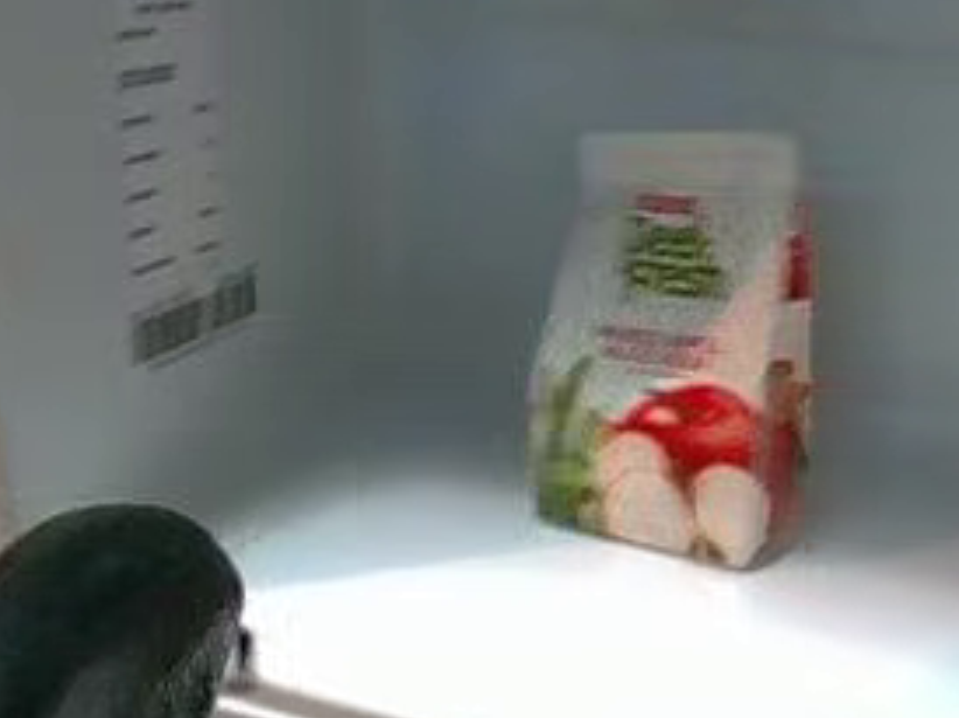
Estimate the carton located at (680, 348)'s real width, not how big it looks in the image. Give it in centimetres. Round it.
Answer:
Somewhere near 8 centimetres.
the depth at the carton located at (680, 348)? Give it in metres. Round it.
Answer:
Its depth is about 0.40 metres.
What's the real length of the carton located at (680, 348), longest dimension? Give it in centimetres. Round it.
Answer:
Roughly 12 centimetres.
